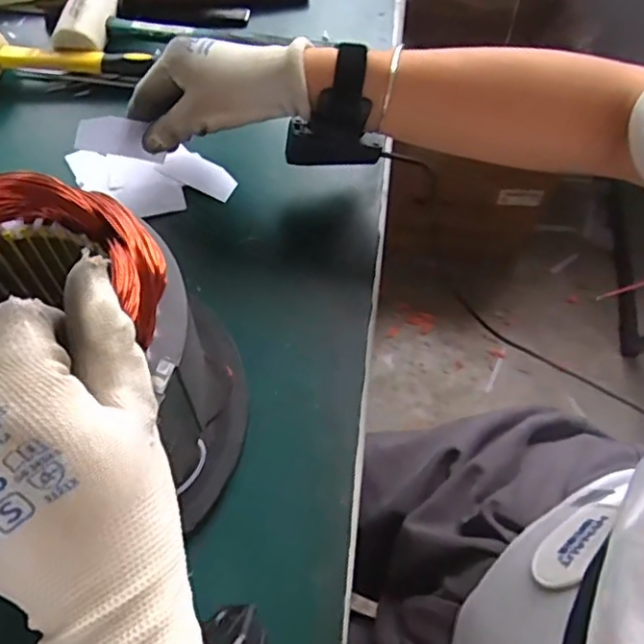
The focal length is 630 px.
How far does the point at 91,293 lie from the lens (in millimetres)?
222

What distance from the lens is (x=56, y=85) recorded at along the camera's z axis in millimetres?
557

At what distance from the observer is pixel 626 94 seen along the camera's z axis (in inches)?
15.37

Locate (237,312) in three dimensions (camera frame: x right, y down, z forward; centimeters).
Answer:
(-6.1, -0.8, 44.5)

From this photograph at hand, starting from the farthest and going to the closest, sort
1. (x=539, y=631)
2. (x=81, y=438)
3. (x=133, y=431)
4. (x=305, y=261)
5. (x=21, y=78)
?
(x=21, y=78) > (x=305, y=261) > (x=539, y=631) > (x=133, y=431) > (x=81, y=438)

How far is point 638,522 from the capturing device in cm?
29.5

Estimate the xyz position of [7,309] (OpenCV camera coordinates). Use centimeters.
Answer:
(-11.3, -0.5, 21.5)

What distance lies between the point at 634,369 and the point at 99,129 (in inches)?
46.28

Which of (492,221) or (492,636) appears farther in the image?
(492,221)

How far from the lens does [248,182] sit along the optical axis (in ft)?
1.680

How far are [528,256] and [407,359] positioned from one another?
40.3 centimetres

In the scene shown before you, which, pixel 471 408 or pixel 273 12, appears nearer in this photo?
pixel 273 12

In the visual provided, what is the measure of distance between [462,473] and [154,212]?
13.14 inches

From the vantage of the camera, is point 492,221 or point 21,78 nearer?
point 21,78

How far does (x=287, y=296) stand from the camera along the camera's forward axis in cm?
46.5

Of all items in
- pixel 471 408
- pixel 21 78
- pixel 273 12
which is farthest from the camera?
pixel 471 408

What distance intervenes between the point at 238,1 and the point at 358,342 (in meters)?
0.412

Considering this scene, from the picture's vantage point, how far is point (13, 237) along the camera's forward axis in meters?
0.299

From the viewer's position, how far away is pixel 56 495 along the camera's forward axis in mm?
197

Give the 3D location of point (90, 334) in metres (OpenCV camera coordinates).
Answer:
(-0.084, 0.004, 0.220)

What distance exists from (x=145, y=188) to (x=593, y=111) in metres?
0.325

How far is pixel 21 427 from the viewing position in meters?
0.191

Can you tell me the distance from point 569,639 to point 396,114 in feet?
1.053
